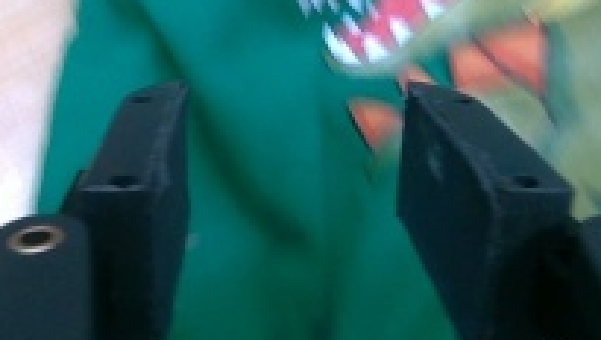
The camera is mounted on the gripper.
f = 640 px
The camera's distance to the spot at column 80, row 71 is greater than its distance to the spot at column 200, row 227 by three centimetres.
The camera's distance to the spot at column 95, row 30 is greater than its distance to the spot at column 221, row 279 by four centimetres.
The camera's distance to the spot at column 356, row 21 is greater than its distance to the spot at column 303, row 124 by two centimetres.
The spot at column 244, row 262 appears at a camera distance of twelve centimetres.
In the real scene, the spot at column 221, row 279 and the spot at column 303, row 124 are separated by four centimetres, point to point.
